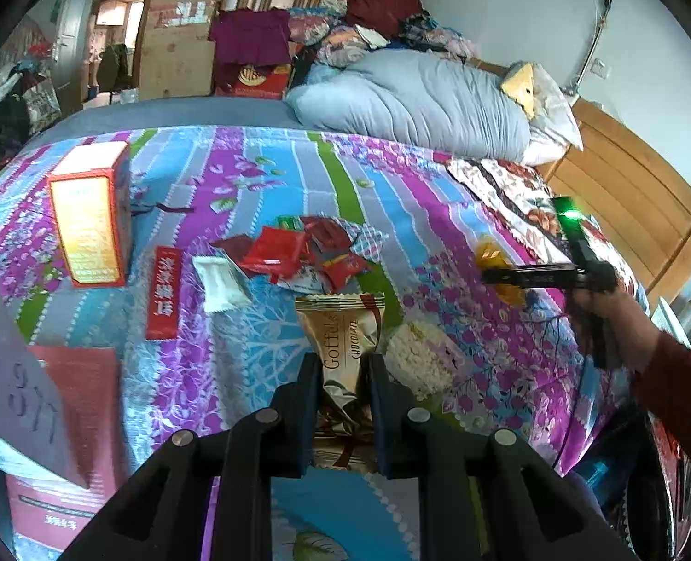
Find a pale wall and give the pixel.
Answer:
(509, 20)

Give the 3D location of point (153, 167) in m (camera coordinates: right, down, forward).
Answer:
(-0.365, -0.219, 0.418)

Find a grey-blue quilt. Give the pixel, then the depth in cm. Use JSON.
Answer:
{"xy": [413, 104], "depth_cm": 78.2}

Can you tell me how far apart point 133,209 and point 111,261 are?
0.15 meters

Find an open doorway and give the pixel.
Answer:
(114, 25)

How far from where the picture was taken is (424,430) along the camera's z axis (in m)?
0.07

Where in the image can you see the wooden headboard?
(633,191)

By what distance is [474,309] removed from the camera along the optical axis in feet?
1.24

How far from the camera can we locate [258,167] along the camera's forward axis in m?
0.51

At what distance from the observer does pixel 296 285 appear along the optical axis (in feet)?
1.00

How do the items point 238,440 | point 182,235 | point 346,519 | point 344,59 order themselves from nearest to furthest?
1. point 238,440
2. point 346,519
3. point 182,235
4. point 344,59

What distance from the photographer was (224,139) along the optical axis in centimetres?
56.9

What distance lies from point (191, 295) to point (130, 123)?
76.4 cm

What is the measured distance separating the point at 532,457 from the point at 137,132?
889 mm

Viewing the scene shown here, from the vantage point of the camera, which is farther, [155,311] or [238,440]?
[155,311]

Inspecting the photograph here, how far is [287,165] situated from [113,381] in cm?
50.2

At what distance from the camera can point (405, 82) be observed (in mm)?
796

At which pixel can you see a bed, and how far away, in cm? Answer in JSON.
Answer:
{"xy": [394, 199], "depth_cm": 55.4}

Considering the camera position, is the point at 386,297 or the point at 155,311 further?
the point at 386,297

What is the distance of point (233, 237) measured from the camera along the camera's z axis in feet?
1.08

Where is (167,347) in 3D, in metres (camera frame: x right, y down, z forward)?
(-0.159, 0.058, 0.212)

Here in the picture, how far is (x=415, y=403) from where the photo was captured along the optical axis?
8.5 centimetres
